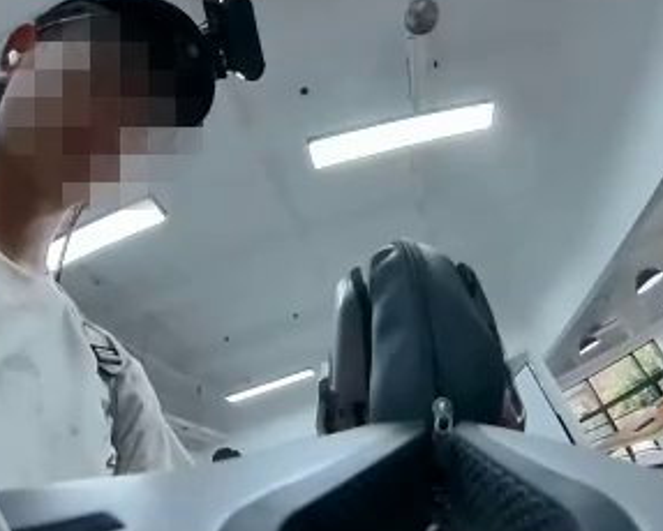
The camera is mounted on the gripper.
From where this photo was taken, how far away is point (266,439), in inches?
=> The distance from the camera to point (266,439) is 222.3 in.
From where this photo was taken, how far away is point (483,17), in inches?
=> The distance from the camera to point (483,17) is 81.8 in.
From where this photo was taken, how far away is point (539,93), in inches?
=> The distance from the camera to point (539,93) is 105.1 in.
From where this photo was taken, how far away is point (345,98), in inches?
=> The distance from the camera to point (345,98) is 102.9 in.
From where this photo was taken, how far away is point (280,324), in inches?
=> The distance from the camera to point (280,324) is 199.8 in.
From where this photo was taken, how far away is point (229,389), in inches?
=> The distance from the camera to point (229,389) is 246.6 in.
